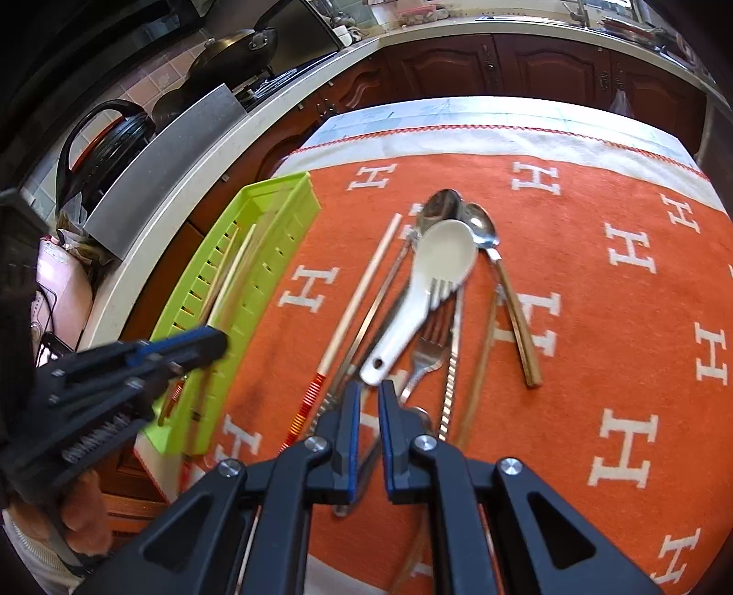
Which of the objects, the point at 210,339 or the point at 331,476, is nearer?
the point at 331,476

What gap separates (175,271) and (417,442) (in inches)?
16.47

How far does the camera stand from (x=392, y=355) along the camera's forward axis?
0.17 metres

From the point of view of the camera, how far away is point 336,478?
7.0 centimetres

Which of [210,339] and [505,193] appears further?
[505,193]

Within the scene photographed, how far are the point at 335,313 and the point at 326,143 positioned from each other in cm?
31.7

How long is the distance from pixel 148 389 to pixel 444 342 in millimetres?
162

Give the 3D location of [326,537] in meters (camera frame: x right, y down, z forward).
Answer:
(-0.026, 0.142, 0.136)

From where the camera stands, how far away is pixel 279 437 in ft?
0.60

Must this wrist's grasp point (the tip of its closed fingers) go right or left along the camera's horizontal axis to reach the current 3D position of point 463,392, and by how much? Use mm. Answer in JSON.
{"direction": "right", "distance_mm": 55}

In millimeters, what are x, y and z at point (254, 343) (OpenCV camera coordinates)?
(-100, 25, 235)

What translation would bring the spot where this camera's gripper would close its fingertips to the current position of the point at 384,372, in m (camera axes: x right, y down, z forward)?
(0.009, -0.002, 0.040)

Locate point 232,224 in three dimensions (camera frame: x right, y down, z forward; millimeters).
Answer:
(-167, -112, 306)

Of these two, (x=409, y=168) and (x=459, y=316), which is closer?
(x=459, y=316)

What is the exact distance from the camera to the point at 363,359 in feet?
0.62

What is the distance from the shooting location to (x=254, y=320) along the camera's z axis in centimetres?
24.0

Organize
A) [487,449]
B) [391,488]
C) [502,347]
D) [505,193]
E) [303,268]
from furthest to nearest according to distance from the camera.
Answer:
[303,268] > [505,193] > [502,347] > [487,449] > [391,488]

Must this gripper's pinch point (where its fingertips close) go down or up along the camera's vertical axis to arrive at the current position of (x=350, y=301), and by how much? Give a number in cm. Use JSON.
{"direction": "up", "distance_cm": 4.7}

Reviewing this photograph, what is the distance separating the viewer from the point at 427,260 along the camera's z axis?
18.8 cm

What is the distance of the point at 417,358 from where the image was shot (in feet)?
0.57

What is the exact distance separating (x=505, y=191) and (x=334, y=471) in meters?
0.25

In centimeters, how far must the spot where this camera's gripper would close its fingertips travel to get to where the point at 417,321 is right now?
6.6

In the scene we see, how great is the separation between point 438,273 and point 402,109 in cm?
36.8

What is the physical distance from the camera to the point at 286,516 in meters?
0.05

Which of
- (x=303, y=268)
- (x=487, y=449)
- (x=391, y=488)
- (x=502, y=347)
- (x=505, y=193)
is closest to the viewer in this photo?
(x=391, y=488)

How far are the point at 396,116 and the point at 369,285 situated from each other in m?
0.33

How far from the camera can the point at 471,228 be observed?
0.622 feet
